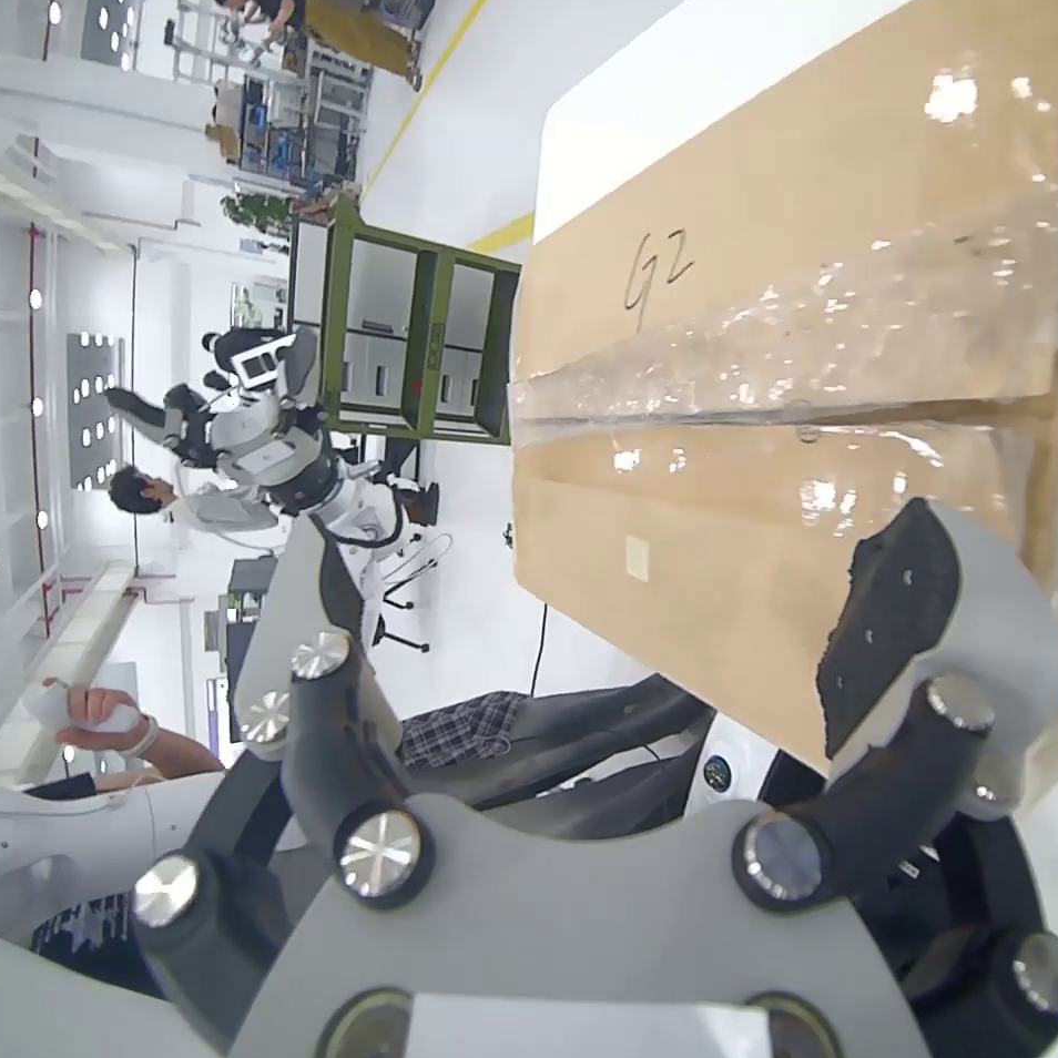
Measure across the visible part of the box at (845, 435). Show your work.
Actual span ≈ 23.9 cm
Opposite edges: (798, 757), (908, 4)
Span in the image = √((908 − 798)² + (757 − 4)²) = 761 px
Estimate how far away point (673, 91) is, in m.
0.47
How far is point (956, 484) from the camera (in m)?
0.14
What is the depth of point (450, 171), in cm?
303.3
